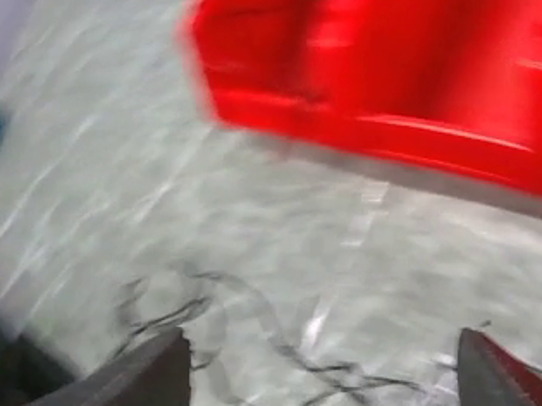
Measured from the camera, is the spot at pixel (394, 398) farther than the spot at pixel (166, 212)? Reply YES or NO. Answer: NO
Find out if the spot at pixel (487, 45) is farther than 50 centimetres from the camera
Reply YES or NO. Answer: NO
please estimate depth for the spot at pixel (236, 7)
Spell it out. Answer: Forty-five centimetres
